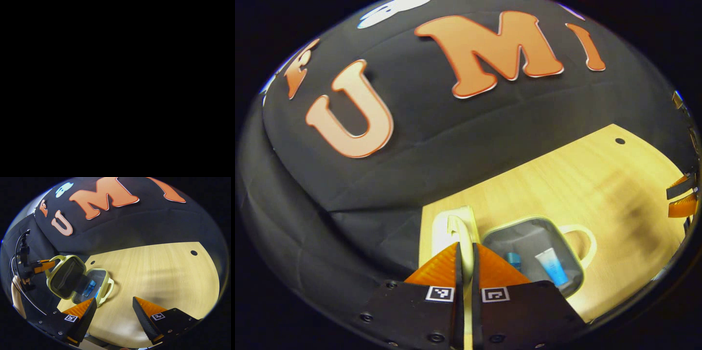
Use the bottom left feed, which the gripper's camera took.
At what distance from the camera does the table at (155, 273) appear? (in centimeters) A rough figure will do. In camera coordinates, the table at (155, 273) has a depth of 38 cm.
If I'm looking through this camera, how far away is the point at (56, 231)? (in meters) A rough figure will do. The distance between the lens and the point at (56, 231) is 0.54 m.
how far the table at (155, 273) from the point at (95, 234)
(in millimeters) The distance separating the table at (155, 273) and the point at (95, 234) is roughly 503 mm.
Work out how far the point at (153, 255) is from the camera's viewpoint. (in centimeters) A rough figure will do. From the viewpoint of this photo, the point at (153, 255) is 47 cm away.
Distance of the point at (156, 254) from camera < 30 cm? No.
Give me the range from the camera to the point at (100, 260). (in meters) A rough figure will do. The camera is separated from the point at (100, 260) by 0.73 m.
